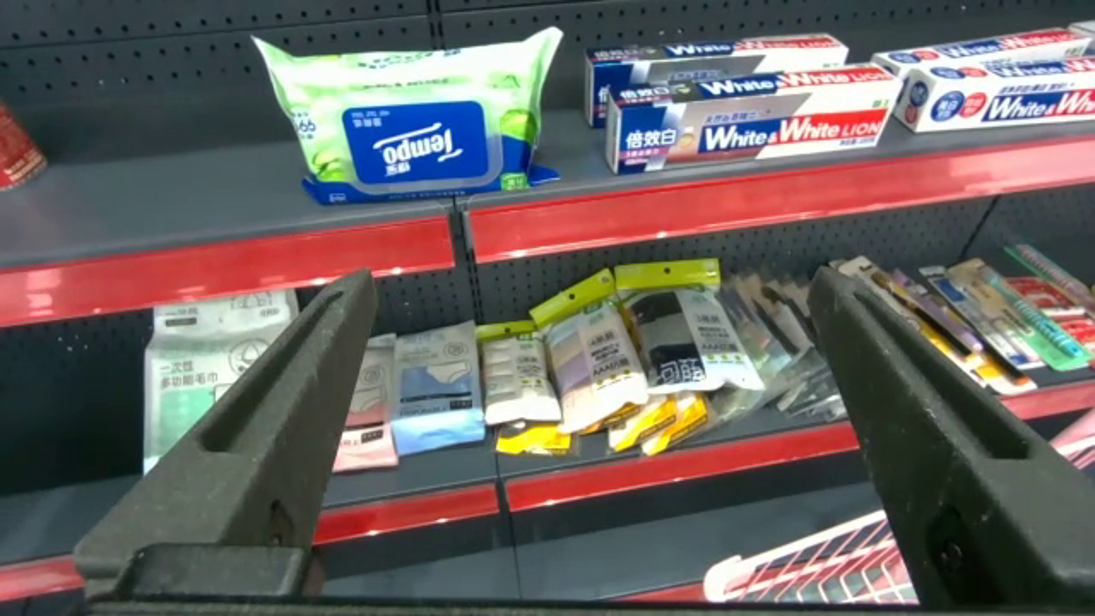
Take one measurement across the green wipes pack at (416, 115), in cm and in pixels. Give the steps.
Actual size ≈ 17.1 cm
Endpoints: (293, 121), (539, 111)
Apparent size = √((539 − 293)² + (121 − 111)²) = 246 px
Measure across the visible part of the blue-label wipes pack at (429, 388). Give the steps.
Actual size ≈ 10.9 cm
Endpoints: (399, 392), (479, 384)
Apparent size = √((479 − 399)² + (392 − 384)²) = 80 px
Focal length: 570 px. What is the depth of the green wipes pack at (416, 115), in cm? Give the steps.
Distance from the camera = focal length × actual size / apparent size = 570 × 17.1 / 246 = 39.6 cm
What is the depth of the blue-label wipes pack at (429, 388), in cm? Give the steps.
Distance from the camera = focal length × actual size / apparent size = 570 × 10.9 / 80 = 77.7 cm
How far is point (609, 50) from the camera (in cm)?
49.7
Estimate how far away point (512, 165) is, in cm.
42.0
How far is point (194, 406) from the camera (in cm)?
70.9
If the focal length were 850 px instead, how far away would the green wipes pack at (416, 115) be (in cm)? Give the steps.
Distance from the camera = focal length × actual size / apparent size = 850 × 17.1 / 246 = 59.1 cm
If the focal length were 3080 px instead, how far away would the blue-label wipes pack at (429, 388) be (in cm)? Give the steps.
Distance from the camera = focal length × actual size / apparent size = 3080 × 10.9 / 80 = 419.6 cm
